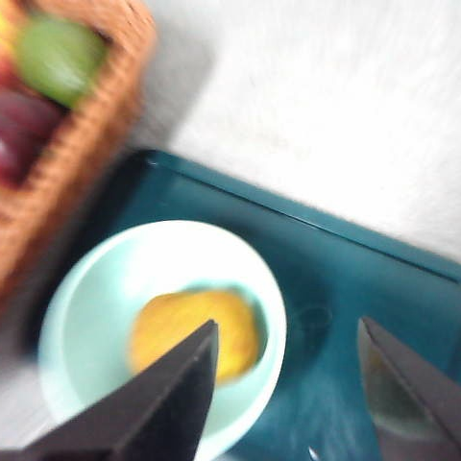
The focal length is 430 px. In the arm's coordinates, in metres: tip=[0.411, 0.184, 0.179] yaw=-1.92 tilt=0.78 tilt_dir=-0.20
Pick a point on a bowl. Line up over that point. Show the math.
Bowl: pixel (151, 259)
Spot straight below the gripper: (320, 374)
Gap right in the image ≈ -0.094 m
Gap up in the image ≈ 0.060 m
Image right, in the arm's axes = (cos(yaw), sin(yaw)) = (cos(-1.92), sin(-1.92)) = (-0.342, -0.940)
Image up, in the arm's axes = (-sin(yaw), cos(yaw)) = (0.940, -0.342)
Move = gap right * image right + gap up * image up = -0.094 * (-0.342, -0.940) + 0.060 * (0.940, -0.342) = (0.089, 0.068) m
Target = tip + move = (0.411, 0.184) + (0.089, 0.068) = (0.500, 0.252) m
Length of the move = sqrt(0.089^2 + 0.068^2) = 0.112 m
Already lined up (within 0.02 m)? 0.112 >= 0.02, so no
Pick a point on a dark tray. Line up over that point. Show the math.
Dark tray: pixel (339, 271)
Spot straight below the gripper: (320, 374)
Gap right in the image ≈ 0.014 m
Gap up in the image ≈ 0.061 m
Image right, in the arm's axes = (cos(yaw), sin(yaw)) = (cos(-1.92), sin(-1.92)) = (-0.342, -0.940)
Image up, in the arm's axes = (-sin(yaw), cos(yaw)) = (0.940, -0.342)
Move = gap right * image right + gap up * image up = 0.014 * (-0.342, -0.940) + 0.061 * (0.940, -0.342) = (0.053, -0.034) m
Target = tip + move = (0.411, 0.184) + (0.053, -0.034) = (0.464, 0.150) m
Length of the move = sqrt(0.053^2 + (-0.034)^2) = 0.063 m
Already lined up (within 0.02 m)? 0.063 >= 0.02, so no
